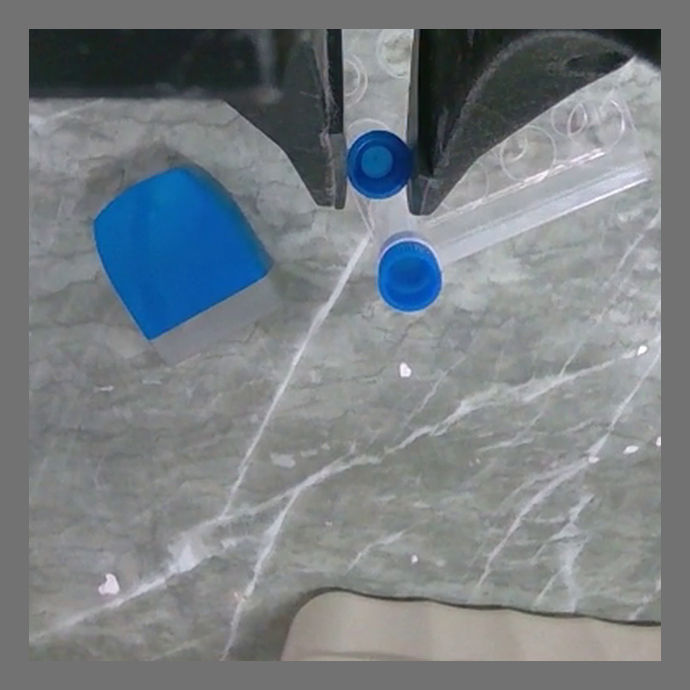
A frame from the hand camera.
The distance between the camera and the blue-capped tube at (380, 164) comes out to 13.8 cm.
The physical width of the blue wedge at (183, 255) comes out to 4.6 cm.
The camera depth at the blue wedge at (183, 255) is 21.0 cm.
